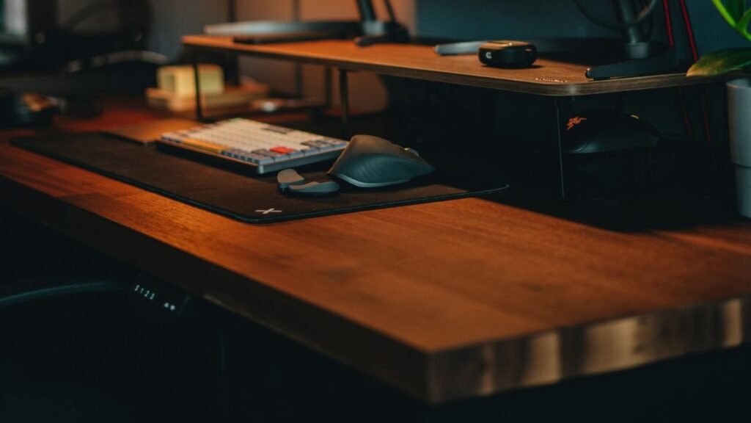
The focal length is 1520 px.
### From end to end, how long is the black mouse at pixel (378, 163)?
11 cm

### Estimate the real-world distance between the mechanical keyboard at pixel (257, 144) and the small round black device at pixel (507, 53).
36 cm

